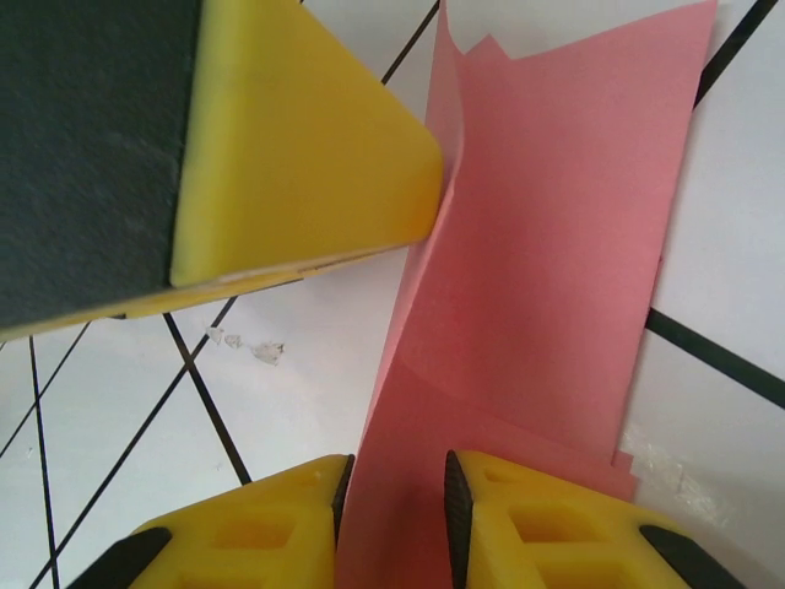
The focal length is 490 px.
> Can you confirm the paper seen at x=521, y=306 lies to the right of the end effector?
yep
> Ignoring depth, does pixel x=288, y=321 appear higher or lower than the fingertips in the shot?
higher
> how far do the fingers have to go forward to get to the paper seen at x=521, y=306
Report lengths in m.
0.024
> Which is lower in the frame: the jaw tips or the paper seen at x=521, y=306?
the jaw tips
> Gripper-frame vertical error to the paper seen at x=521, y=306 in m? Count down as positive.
-0.025
